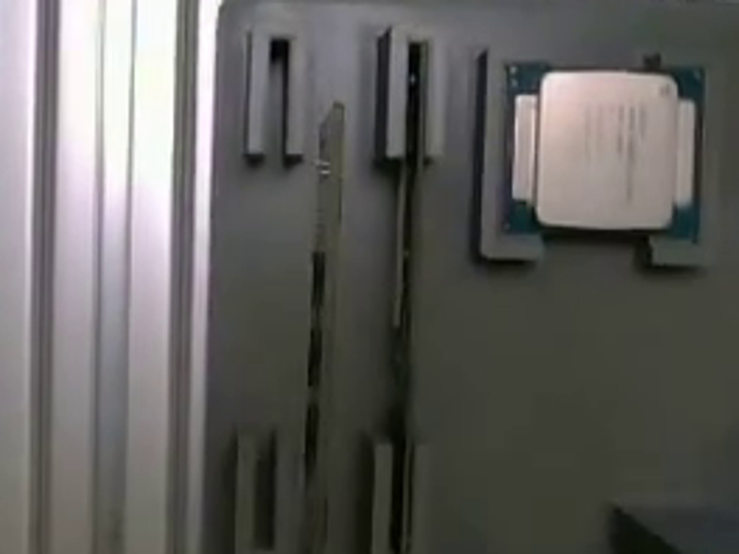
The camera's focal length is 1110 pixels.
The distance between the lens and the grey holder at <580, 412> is 13 inches.
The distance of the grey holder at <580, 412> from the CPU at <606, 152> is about 3 inches.
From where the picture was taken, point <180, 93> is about 12 inches away.
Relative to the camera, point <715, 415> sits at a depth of 13 inches.
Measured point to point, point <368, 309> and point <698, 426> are 4 inches apart.
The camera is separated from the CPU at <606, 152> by 12 inches.
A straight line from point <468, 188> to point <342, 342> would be 2 inches long.
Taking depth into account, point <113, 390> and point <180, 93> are 3 inches apart.
